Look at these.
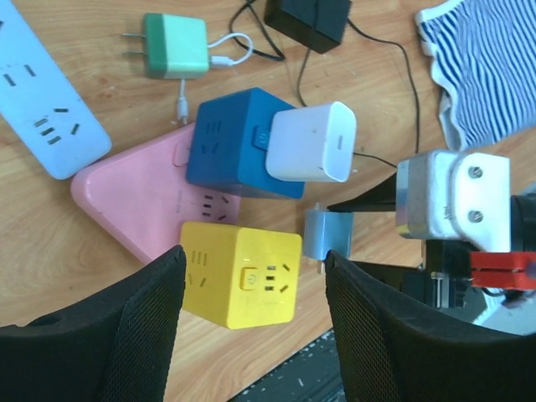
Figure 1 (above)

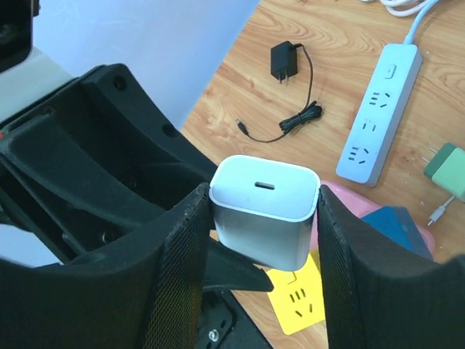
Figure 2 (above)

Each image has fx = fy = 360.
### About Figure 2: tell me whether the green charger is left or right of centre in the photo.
right

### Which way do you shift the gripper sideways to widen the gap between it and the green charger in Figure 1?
right

